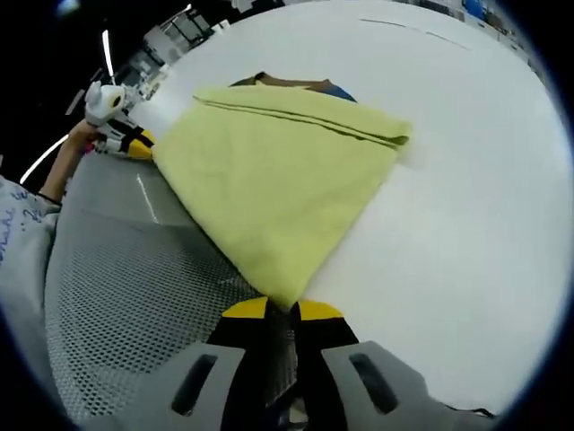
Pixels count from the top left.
distance from camera to the garment near x=278, y=180: 14.9 centimetres
camera range to point x=416, y=119: 12.7 centimetres
depth reading for point x=271, y=298: 11.1 centimetres
camera depth of point x=443, y=166: 10.7 centimetres
closest to lens, point x=313, y=180 or point x=426, y=232: point x=426, y=232
camera range to point x=263, y=217: 13.8 centimetres
